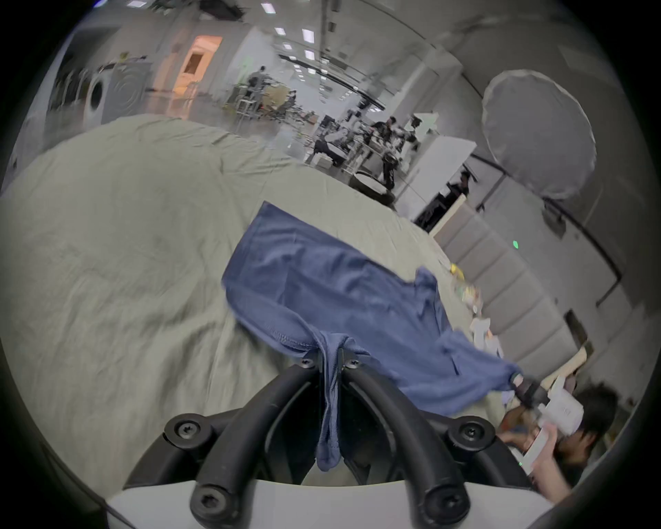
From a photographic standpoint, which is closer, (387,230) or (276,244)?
(276,244)

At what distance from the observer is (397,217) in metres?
1.070

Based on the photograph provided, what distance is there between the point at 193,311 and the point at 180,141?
0.623 meters

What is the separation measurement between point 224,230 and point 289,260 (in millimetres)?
127

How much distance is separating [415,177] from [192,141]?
353.4 cm

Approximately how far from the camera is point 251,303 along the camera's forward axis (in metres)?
0.221

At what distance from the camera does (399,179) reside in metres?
3.616

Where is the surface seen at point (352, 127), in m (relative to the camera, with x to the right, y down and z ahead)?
(0.419, -2.646, 3.168)

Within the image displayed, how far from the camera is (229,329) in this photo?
203 mm

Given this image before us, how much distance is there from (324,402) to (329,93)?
7.091m

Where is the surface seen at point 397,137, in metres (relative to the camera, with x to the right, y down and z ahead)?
(0.918, -1.777, 2.249)

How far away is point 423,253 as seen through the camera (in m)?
0.850

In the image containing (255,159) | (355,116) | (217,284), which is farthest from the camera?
(355,116)

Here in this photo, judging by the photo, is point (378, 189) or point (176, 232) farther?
point (378, 189)

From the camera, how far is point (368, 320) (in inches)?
13.25

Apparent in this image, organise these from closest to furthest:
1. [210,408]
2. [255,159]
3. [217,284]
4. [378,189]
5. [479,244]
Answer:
[210,408], [217,284], [255,159], [479,244], [378,189]

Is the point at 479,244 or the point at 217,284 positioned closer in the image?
the point at 217,284

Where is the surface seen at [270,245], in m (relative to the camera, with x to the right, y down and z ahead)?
(-0.105, -0.035, 0.332)

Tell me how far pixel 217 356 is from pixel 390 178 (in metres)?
3.003

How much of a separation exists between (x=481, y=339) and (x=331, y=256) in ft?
2.068

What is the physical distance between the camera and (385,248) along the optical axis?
0.634m

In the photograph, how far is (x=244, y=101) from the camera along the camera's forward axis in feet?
10.751

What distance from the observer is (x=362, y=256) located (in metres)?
0.471
